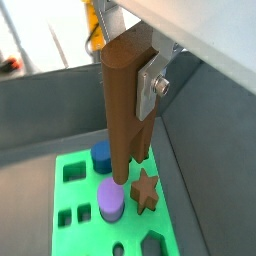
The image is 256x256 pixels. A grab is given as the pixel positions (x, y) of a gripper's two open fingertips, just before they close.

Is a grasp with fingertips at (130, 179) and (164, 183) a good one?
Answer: Yes

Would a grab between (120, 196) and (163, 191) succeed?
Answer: No

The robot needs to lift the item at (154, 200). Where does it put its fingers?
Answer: [[136, 173], [151, 215]]

